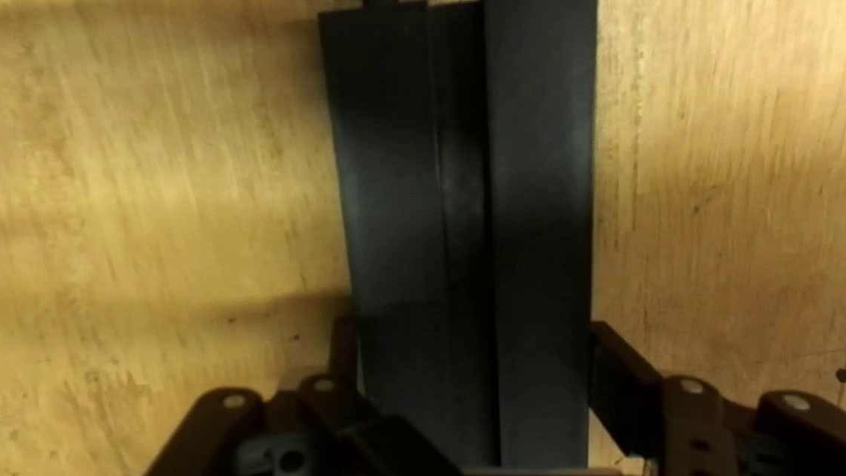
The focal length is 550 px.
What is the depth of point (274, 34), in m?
0.140
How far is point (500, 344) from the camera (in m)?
0.153
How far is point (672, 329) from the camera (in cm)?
17.9
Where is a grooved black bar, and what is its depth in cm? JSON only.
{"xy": [538, 31], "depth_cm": 12.7}
